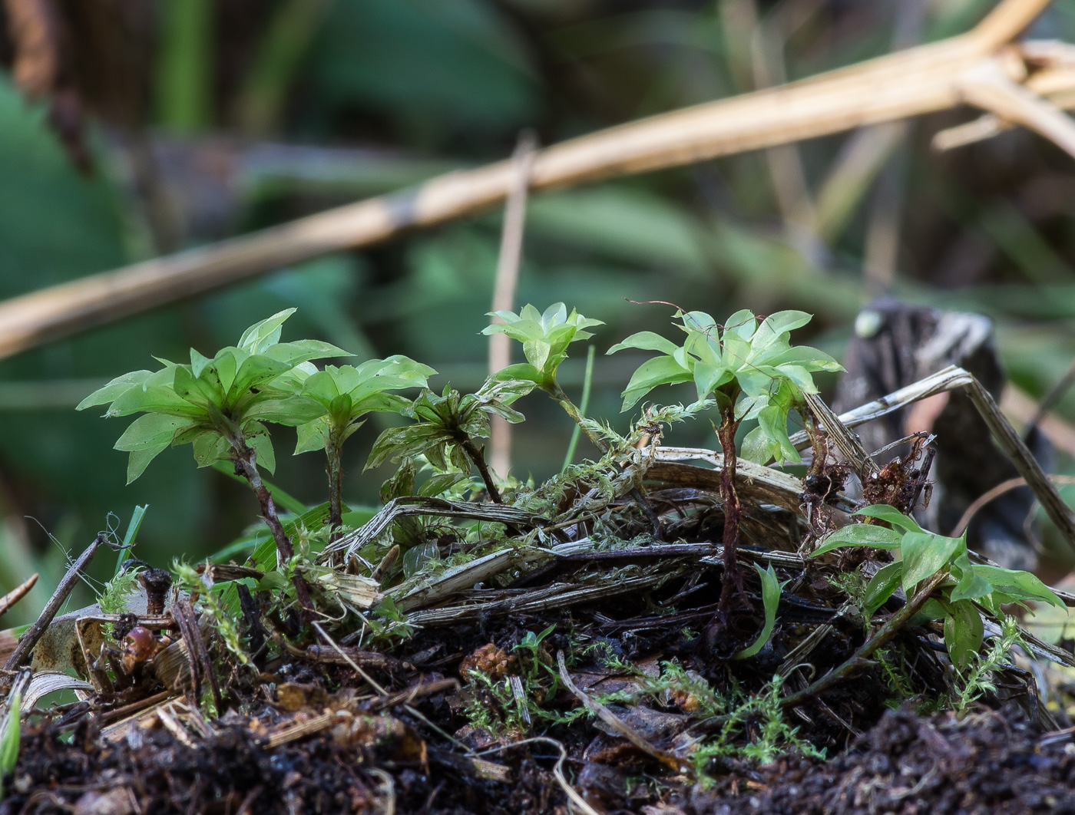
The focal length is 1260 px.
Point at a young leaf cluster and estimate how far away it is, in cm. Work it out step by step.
Location: (215, 398)
Edges: (80, 409), (348, 355)
Apparent span = √((348 - 80)² + (409 - 355)²) = 273 px
Real span ≈ 1.5 cm
Distance from the camera = focal length × real span / apparent span = 1260 × 1.5 / 273 = 6.9 cm
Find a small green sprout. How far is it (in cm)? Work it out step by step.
Location: (735, 391)
Edges: (725, 618), (729, 318)
Apparent span = √((729 - 725)² + (618 - 318)²) = 300 px
Real span ≈ 1.6 cm
Distance from the camera = focal length × real span / apparent span = 1260 × 1.6 / 300 = 6.7 cm
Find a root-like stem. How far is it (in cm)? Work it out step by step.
Location: (270, 516)
Edges: (236, 433), (311, 618)
Apparent span = √((311 - 236)² + (618 - 433)²) = 200 px
Real span ≈ 1.1 cm
Distance from the camera = focal length × real span / apparent span = 1260 × 1.1 / 200 = 6.9 cm
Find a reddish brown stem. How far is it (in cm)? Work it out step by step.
Location: (730, 514)
Edges: (726, 620), (730, 409)
Apparent span = √((730 - 726)² + (620 - 409)²) = 211 px
Real span ≈ 1.2 cm
Distance from the camera = focal length × real span / apparent span = 1260 × 1.2 / 211 = 7.2 cm
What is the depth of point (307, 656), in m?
0.07
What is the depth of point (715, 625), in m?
0.07
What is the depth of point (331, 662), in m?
0.07
